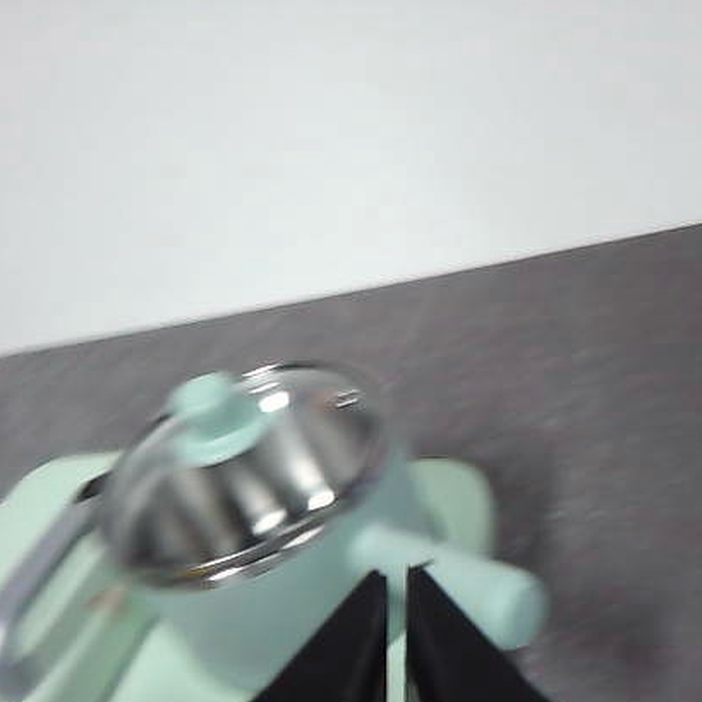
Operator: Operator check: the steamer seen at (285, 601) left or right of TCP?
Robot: Left.
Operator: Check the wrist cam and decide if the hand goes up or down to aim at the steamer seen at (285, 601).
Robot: Down, toward the steamer seen at (285, 601).
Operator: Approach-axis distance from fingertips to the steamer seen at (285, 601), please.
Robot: Approximately 18.1 cm.
